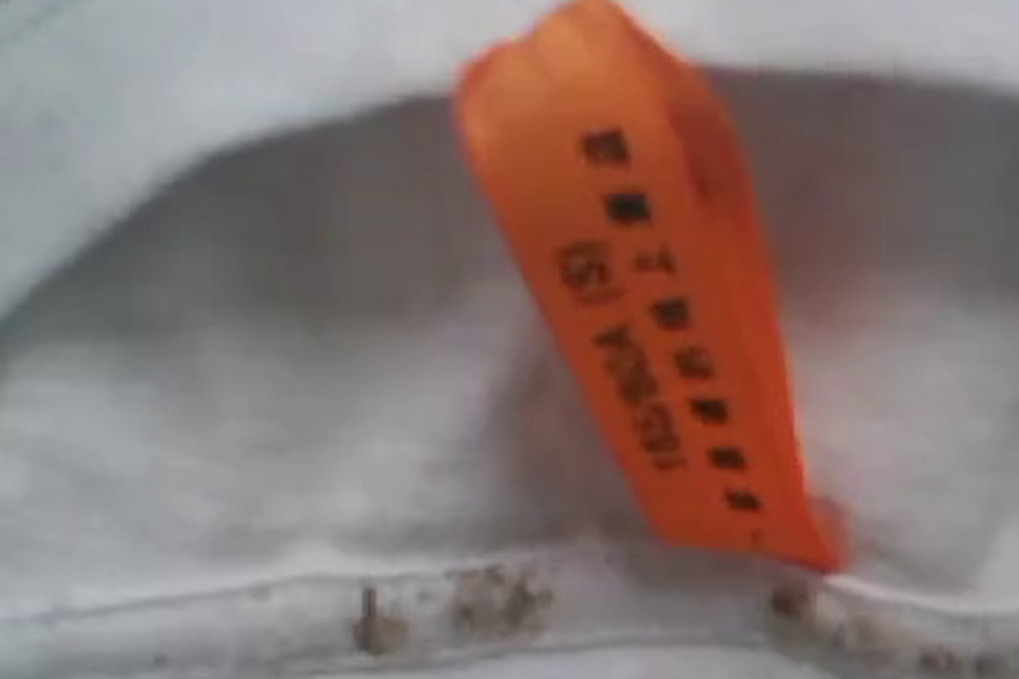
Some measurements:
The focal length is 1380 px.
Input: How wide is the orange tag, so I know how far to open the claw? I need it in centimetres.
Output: 1.8 centimetres or so.
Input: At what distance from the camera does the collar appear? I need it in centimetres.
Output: It's 12.7 centimetres away.
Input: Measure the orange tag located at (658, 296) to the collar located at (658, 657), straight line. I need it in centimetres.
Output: I'd say 4.0 centimetres.
